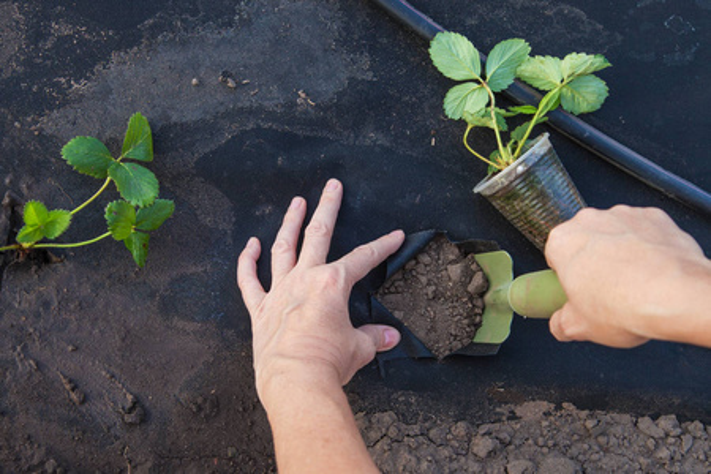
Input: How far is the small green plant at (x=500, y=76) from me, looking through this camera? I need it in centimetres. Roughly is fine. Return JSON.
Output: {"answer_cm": 65}
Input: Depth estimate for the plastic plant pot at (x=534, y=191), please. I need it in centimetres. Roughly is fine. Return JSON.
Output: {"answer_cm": 64}
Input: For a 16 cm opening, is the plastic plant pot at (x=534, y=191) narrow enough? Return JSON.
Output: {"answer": true}
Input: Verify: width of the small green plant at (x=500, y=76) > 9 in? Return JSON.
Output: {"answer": false}
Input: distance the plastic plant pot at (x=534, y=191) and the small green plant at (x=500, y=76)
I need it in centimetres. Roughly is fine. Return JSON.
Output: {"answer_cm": 11}
